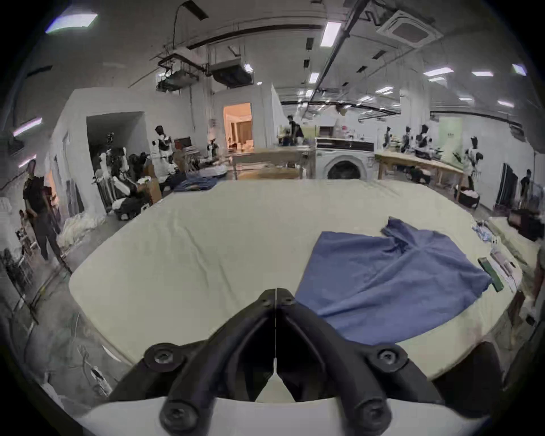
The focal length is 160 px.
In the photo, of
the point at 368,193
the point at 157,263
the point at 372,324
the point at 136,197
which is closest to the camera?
the point at 372,324

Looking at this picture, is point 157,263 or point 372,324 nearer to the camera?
point 372,324

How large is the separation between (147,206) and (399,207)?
10.258ft

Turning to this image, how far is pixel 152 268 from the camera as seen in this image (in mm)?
352

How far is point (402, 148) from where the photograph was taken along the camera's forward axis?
12.557 ft

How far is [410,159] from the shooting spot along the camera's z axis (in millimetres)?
1161

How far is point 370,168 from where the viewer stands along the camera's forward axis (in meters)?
1.335

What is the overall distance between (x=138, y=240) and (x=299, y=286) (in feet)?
1.907

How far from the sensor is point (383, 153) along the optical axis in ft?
4.366

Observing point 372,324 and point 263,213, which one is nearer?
point 372,324

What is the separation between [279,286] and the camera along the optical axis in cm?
31.6

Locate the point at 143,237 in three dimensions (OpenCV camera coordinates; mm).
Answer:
(-493, 72, 485)

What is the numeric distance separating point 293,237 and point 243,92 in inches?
262.08

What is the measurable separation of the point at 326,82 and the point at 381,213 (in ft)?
27.800

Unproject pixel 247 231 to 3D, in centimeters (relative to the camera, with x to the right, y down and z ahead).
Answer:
(-8.2, 4.1, 50.7)

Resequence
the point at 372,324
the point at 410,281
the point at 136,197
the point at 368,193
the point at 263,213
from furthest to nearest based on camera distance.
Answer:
1. the point at 136,197
2. the point at 368,193
3. the point at 263,213
4. the point at 410,281
5. the point at 372,324

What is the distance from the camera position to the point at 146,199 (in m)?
2.176

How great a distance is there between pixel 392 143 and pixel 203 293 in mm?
7312

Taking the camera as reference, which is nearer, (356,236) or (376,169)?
(356,236)

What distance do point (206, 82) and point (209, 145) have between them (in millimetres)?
3712

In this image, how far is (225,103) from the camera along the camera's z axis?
16.709ft

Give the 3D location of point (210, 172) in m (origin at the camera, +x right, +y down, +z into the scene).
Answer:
(-1.506, -1.121, 3.622)

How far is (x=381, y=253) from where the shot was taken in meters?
0.355
